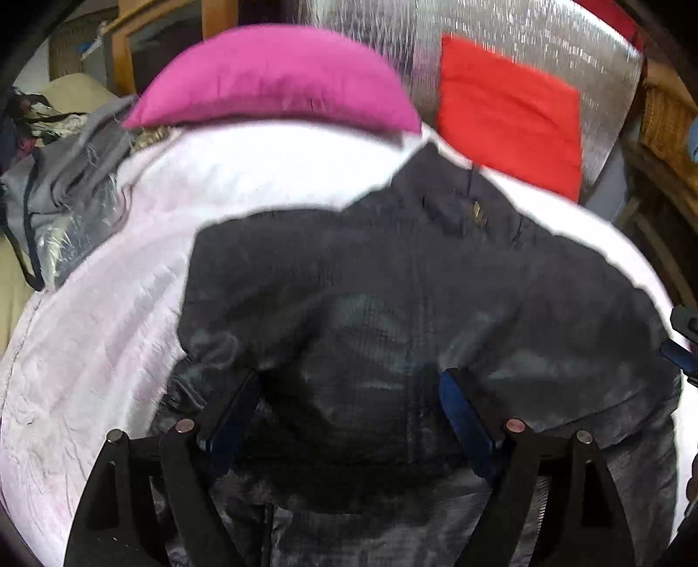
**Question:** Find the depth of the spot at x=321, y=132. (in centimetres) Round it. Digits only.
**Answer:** 27

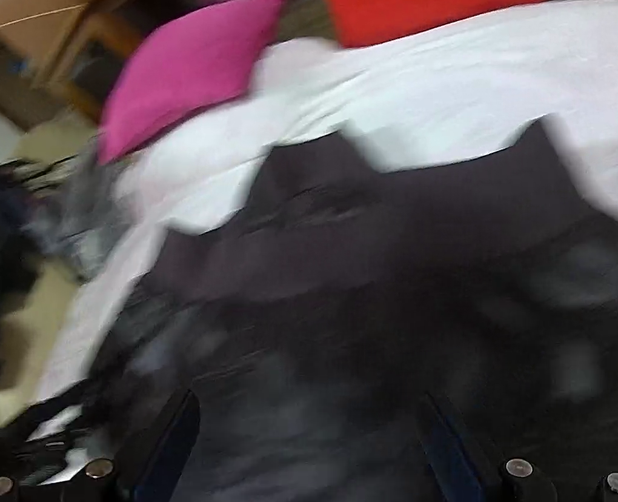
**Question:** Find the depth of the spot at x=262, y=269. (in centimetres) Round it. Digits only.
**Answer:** 29

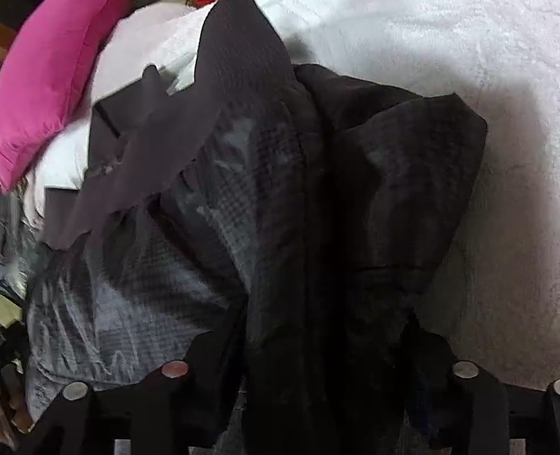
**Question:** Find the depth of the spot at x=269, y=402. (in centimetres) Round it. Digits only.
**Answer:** 8

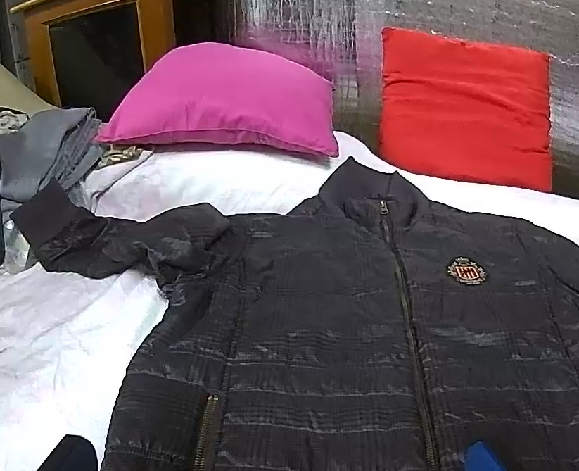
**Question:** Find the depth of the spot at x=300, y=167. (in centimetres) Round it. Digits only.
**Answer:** 68

